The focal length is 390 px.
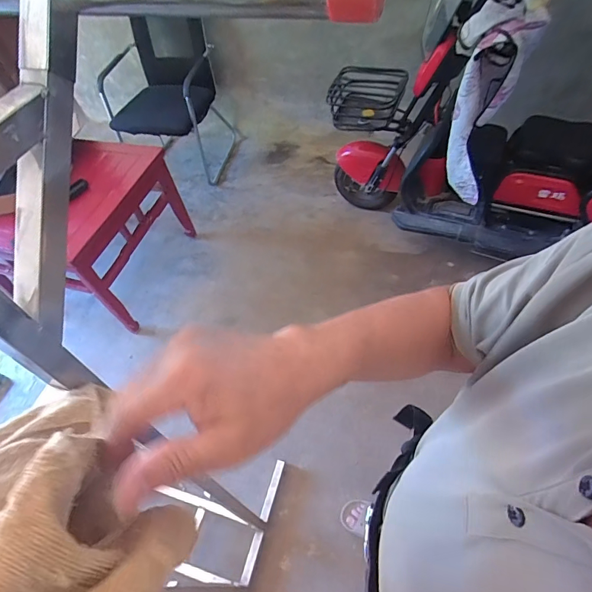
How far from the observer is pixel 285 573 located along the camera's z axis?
1.206m

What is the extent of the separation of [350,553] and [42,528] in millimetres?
1335

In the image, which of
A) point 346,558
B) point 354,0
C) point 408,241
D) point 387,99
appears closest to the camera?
point 354,0

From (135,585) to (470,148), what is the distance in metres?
1.559

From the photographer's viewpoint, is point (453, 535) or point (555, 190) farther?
point (555, 190)

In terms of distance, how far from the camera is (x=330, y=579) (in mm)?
1207

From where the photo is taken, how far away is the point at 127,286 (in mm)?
1808

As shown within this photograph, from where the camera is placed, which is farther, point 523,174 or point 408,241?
point 408,241

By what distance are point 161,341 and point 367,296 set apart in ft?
3.261

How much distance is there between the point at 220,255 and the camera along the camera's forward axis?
2084mm

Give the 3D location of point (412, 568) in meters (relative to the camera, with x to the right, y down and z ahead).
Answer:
(0.094, 0.219, 0.312)

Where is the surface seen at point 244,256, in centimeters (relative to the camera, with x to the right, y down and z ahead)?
(-27.2, -20.9, 206.3)

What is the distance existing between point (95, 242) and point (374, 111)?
1268 mm

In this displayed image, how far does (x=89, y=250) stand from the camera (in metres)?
1.522

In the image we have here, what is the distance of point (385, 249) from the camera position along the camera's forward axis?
196.8 centimetres

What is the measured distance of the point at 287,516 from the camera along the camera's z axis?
1277mm

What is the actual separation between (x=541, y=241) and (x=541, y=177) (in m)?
0.294

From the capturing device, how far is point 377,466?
4.363 feet

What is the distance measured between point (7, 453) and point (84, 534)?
0.215 feet

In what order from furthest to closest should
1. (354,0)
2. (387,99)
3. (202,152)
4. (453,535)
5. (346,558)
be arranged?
(202,152) → (387,99) → (346,558) → (453,535) → (354,0)

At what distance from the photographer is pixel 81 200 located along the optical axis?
1.530 metres

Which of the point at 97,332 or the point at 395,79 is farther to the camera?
the point at 97,332

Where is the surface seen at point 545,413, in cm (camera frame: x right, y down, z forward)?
(15.3, 7.2, 23.8)
